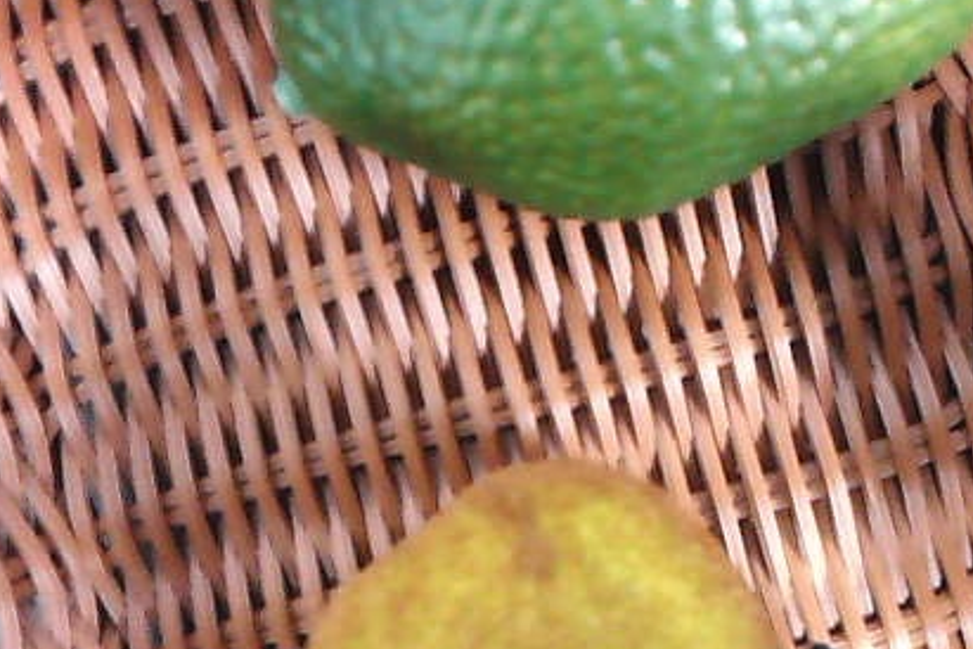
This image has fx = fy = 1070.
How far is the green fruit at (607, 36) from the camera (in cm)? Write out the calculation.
Physical size ≈ 7.2 cm
Opposite edges: (275, 36), (967, 36)
Size in pixels = 967 - 275 = 692 px
Depth = focal length × physical size / size in pixels = 1070 × 7.2 / 692 = 11.1 cm
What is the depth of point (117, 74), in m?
0.152
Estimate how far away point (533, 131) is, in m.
0.113
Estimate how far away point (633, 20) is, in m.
0.103
